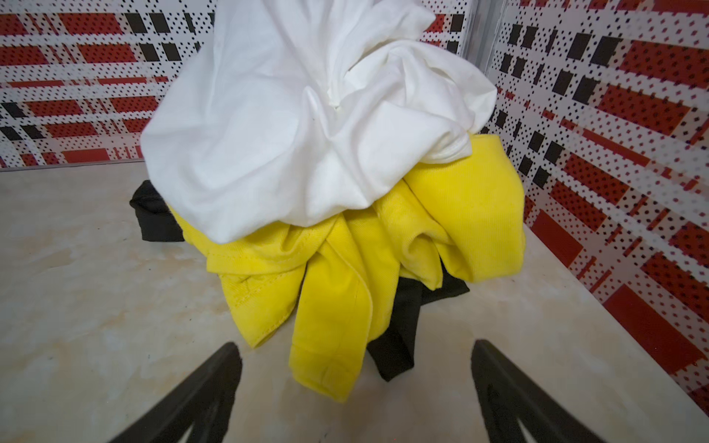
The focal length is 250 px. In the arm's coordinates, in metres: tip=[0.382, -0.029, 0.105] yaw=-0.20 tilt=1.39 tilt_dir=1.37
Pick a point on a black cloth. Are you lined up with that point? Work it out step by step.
Black cloth: pixel (161, 228)
Where the gripper would land if lowered vertically: (355, 436)
Offset right in the image ~ -0.205 m
Offset up in the image ~ 0.159 m
Image right, in the arm's axes = (cos(yaw), sin(yaw)) = (cos(-0.20), sin(-0.20)) = (0.980, -0.199)
Image up, in the arm's axes = (-sin(yaw), cos(yaw)) = (0.199, 0.980)
Move = offset right * image right + offset up * image up = -0.205 * (0.980, -0.199) + 0.159 * (0.199, 0.980) = (-0.169, 0.197) m
Goal = tip + move = (0.382, -0.029) + (-0.169, 0.197) = (0.213, 0.168) m
Distance to move = sqrt((-0.169)**2 + 0.197**2) = 0.260 m
Lined up (within 0.02 m)? 0.260 >= 0.02, so no
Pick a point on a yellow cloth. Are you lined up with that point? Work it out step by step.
Yellow cloth: pixel (449, 214)
Where the gripper would land if lowered vertically: (355, 436)
Offset right in the image ~ 0.069 m
Offset up in the image ~ 0.100 m
Image right, in the arm's axes = (cos(yaw), sin(yaw)) = (cos(-0.20), sin(-0.20)) = (0.980, -0.199)
Image up, in the arm's axes = (-sin(yaw), cos(yaw)) = (0.199, 0.980)
Move = offset right * image right + offset up * image up = 0.069 * (0.980, -0.199) + 0.100 * (0.199, 0.980) = (0.088, 0.084) m
Goal = tip + move = (0.382, -0.029) + (0.088, 0.084) = (0.470, 0.055) m
Distance to move = sqrt(0.088**2 + 0.084**2) = 0.122 m
Lined up (within 0.02 m)? 0.122 >= 0.02, so no
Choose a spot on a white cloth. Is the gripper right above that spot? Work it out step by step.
White cloth: pixel (311, 102)
Where the gripper would land if lowered vertically: (355, 436)
Offset right in the image ~ -0.028 m
Offset up in the image ~ 0.116 m
Image right, in the arm's axes = (cos(yaw), sin(yaw)) = (cos(-0.20), sin(-0.20)) = (0.980, -0.199)
Image up, in the arm's axes = (-sin(yaw), cos(yaw)) = (0.199, 0.980)
Move = offset right * image right + offset up * image up = -0.028 * (0.980, -0.199) + 0.116 * (0.199, 0.980) = (-0.004, 0.119) m
Goal = tip + move = (0.382, -0.029) + (-0.004, 0.119) = (0.378, 0.090) m
Distance to move = sqrt((-0.004)**2 + 0.119**2) = 0.119 m
Lined up (within 0.02 m)? 0.119 >= 0.02, so no
